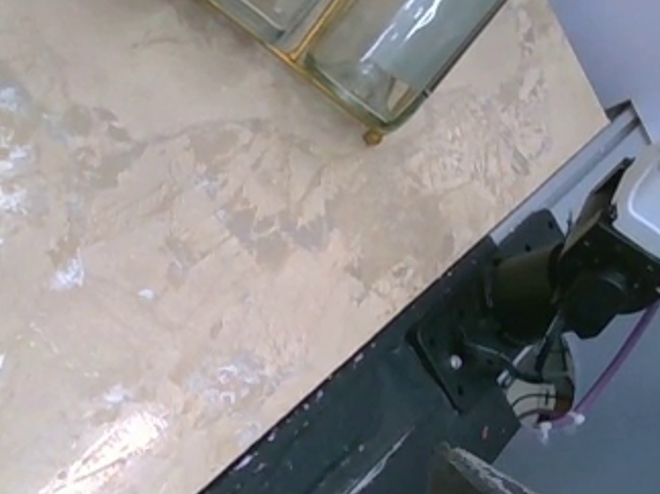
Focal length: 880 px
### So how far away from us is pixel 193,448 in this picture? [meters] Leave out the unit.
0.482

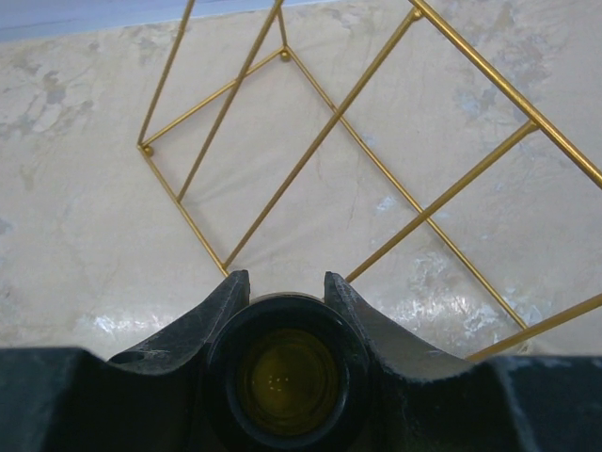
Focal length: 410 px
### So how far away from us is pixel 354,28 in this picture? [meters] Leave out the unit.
0.460

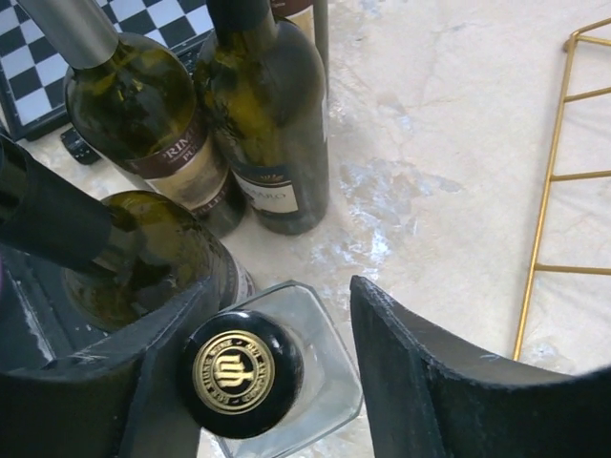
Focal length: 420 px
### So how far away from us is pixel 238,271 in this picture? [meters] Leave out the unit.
0.268

